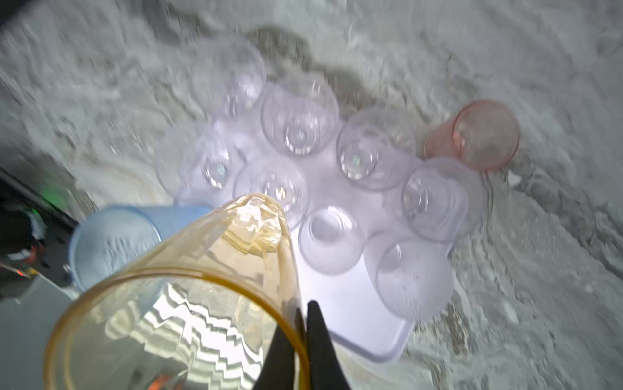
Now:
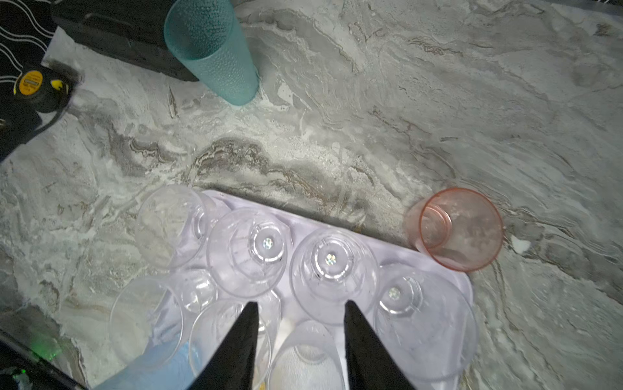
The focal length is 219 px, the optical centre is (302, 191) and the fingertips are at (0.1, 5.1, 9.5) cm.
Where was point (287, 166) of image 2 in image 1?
[330, 69]
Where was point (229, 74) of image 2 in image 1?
out of view
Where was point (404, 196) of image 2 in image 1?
[430, 120]
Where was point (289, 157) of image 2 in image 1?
[333, 60]
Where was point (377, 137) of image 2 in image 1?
[419, 60]
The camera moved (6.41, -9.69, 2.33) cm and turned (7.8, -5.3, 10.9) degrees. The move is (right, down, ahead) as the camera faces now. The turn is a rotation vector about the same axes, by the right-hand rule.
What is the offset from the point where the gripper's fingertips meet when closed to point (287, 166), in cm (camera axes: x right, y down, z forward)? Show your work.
Match in image 1: (330, 69)
Lens distortion: small, but non-square pixels can throw off triangulation
Depth by eye ≈ 31.5 cm
Right of the camera ≈ -2.1 cm
Down from the camera ≈ -3.3 cm
From the fingertips = (right, down, depth) - fingertips = (-2.1, -3.3, 31.5) - (0.1, 5.1, 9.5) = (-2.2, -8.4, 22.0) cm
Between the fingers? no
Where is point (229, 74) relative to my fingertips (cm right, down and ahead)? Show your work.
Match in image 1: out of view, so can't triangulate
Depth by eye ≈ 26.8 cm
Right of the camera ≈ -9.0 cm
Down from the camera ≈ -13.3 cm
From the fingertips = (right, down, depth) - fingertips = (-9.0, -13.3, 26.8) - (0.1, 5.1, 9.5) = (-9.1, -18.4, 17.3) cm
Between the fingers? no
